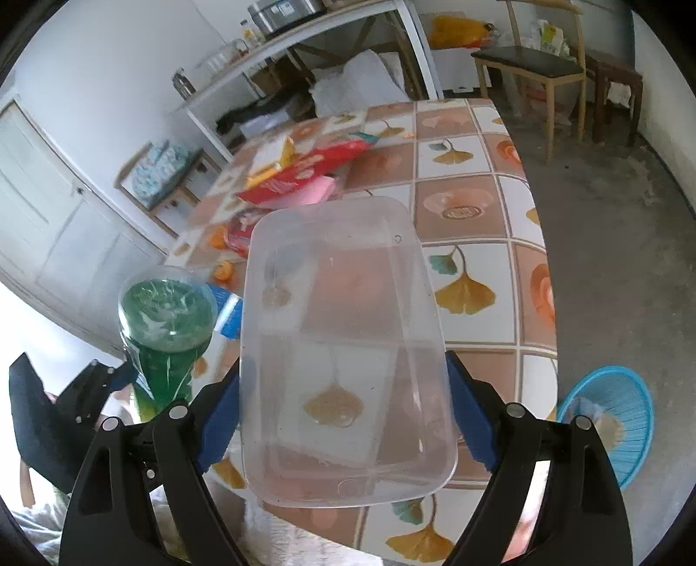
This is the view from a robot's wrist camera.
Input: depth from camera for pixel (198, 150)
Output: 50.9 inches
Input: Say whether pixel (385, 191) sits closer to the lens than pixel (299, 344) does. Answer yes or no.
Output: no
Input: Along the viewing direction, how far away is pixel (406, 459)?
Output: 3.9 inches
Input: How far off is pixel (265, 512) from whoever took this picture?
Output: 6.8 inches
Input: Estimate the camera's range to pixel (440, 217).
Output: 10.0 inches
